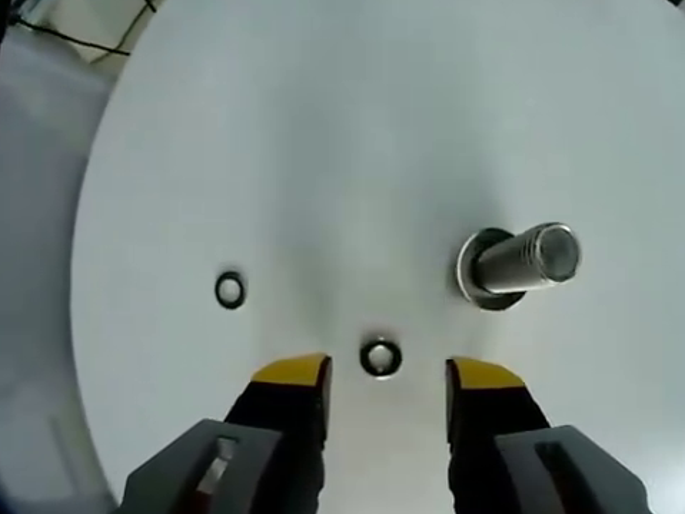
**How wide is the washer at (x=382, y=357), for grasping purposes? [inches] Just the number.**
0.7

